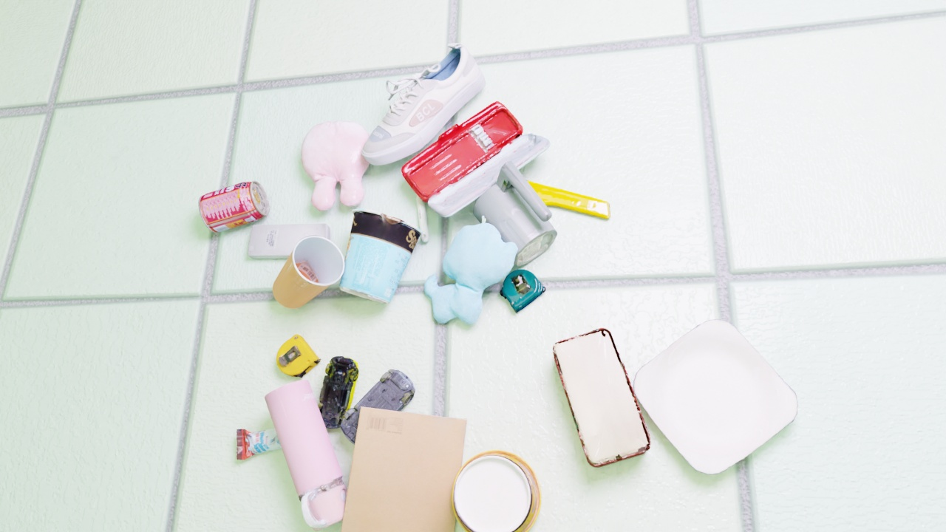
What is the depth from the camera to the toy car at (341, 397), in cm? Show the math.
Opposite edges: (345, 357), (327, 428)
True size parallel to the image plane ≈ 10.8 cm
Apparent size = √((345 - 327)² + (428 - 357)²) = 73 px
Focal length ≈ 680 px
Distance = focal length · true size / apparent size = 680 · 10.8 / 73 = 100.6 cm
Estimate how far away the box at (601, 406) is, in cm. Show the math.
Opposite edges: (581, 335), (621, 460)
True size parallel to the image plane ≈ 17.3 cm
Apparent size = √((621 - 581)² + (460 - 335)²) = 131 px
Distance = focal length · true size / apparent size = 680 · 17.3 / 131 = 89.8 cm
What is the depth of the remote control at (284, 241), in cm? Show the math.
Opposite edges: (249, 239), (329, 237)
True size parallel to the image plane ≈ 13.0 cm
Apparent size = √((329 - 249)² + (239 - 237)²) = 80 px
Distance = focal length · true size / apparent size = 680 · 13.0 / 80 = 110.5 cm
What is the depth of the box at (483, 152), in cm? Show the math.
Opposite edges: (417, 196), (520, 123)
True size parallel to the image plane ≈ 19.4 cm
Apparent size = √((520 - 417)² + (196 - 123)²) = 126 px
Distance = focal length · true size / apparent size = 680 · 19.4 / 126 = 104.7 cm
